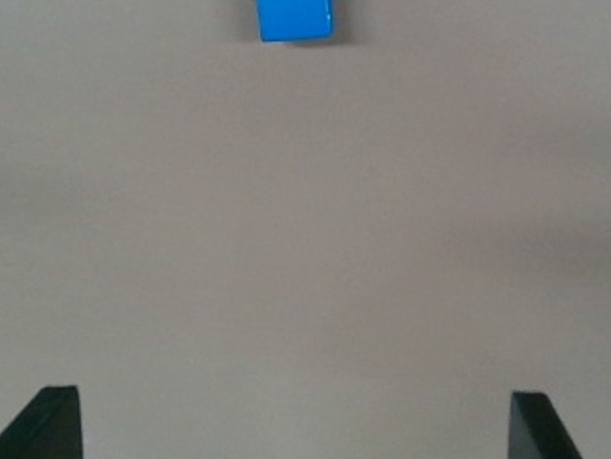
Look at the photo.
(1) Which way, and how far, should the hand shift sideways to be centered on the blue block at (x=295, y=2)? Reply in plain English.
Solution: 24 mm left, approximately.
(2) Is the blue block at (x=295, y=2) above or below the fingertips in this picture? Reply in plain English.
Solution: The blue block at (x=295, y=2) appears above the fingertips in the picture.
